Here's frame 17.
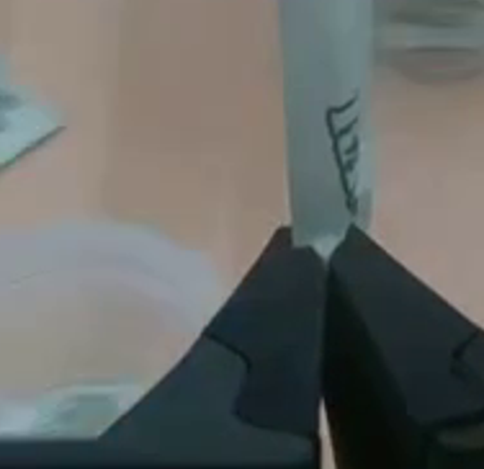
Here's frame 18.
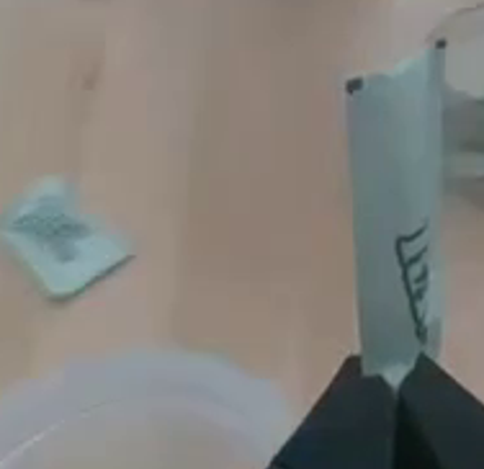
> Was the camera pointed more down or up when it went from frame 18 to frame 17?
down
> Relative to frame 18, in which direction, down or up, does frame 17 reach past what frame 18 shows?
down
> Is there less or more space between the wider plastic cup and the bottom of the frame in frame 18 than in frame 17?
less
